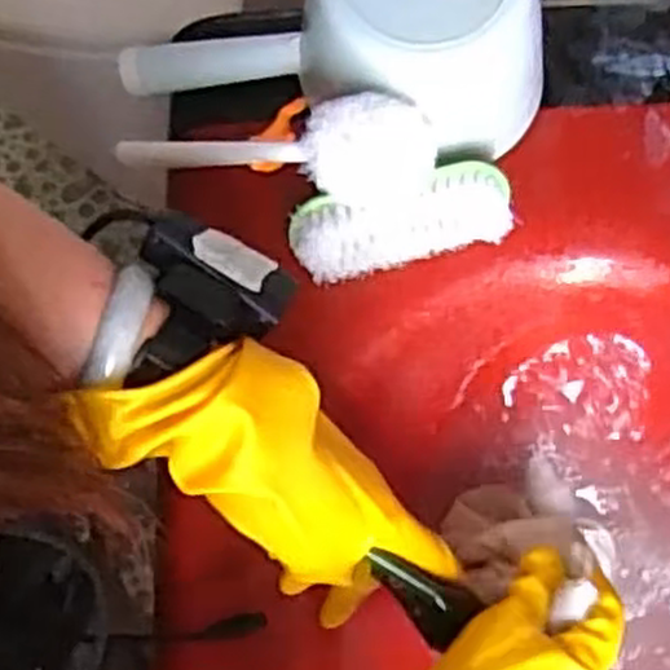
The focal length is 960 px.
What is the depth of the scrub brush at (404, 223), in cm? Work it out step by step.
Opposite edges: (288, 247), (510, 196)
True size parallel to the image plane ≈ 13.3 cm
Size in the image = √((510 - 288)² + (247 - 196)²) = 228 px
Distance = focal length · true size / size in the image = 960 · 13.3 / 228 = 56.0 cm
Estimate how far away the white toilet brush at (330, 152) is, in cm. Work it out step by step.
Opposite edges: (125, 166), (415, 105)
True size parallel to the image plane ≈ 17.4 cm
Size in the image = √((415 - 125)² + (166 - 105)²) = 296 px
Distance = focal length · true size / size in the image = 960 · 17.4 / 296 = 56.4 cm
